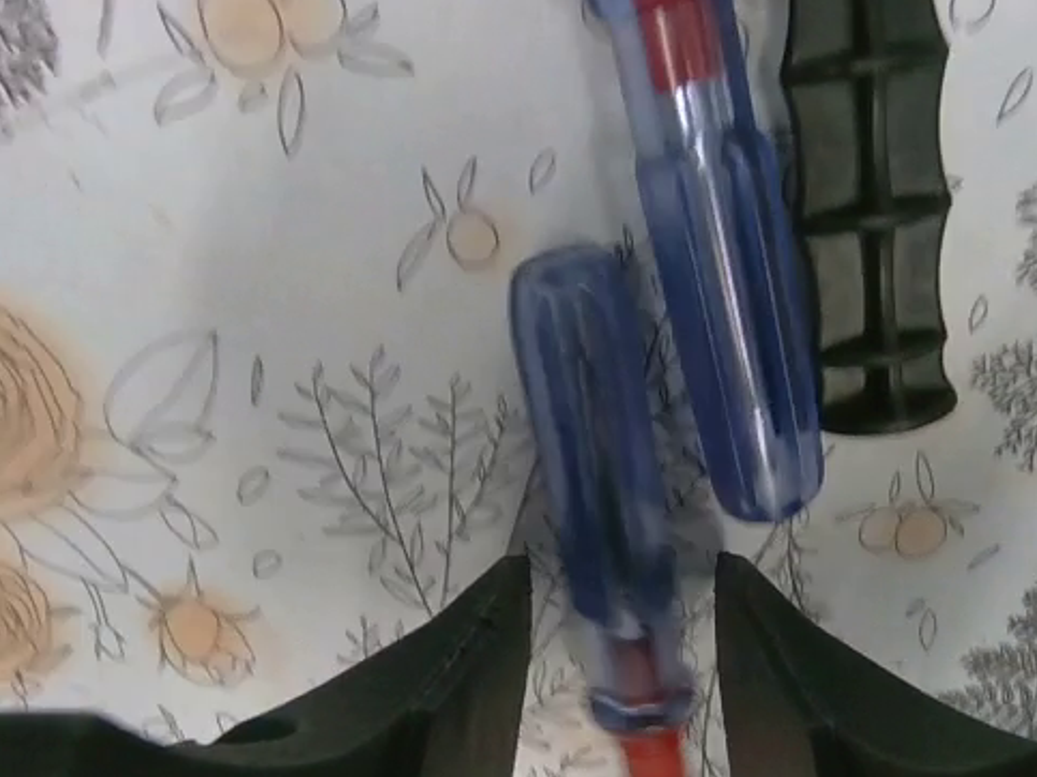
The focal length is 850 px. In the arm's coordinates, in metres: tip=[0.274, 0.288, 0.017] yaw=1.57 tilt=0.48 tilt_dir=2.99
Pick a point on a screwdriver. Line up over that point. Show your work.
Screwdriver: pixel (574, 314)
Where the gripper would land: (622, 572)
Error right in the picture ≈ -0.007 m
Error up in the picture ≈ 0.049 m
Picture right, in the arm's axes = (cos(yaw), sin(yaw)) = (cos(1.57), sin(1.57)) = (0.001, 1.000)
Picture up, in the arm's axes = (-sin(yaw), cos(yaw)) = (-1.000, 0.001)
Move = error right × picture right + error up × picture up = -0.007 × (0.001, 1.000) + 0.049 × (-1.000, 0.001) = (-0.049, -0.007) m
Goal = tip + move = (0.274, 0.288) + (-0.049, -0.007) = (0.225, 0.281) m
Length of the move = √((-0.049)² + (-0.007)²) = 0.049 m
Lined up before moving (within 0.02 m)? 0.049 ≥ 0.02, so no
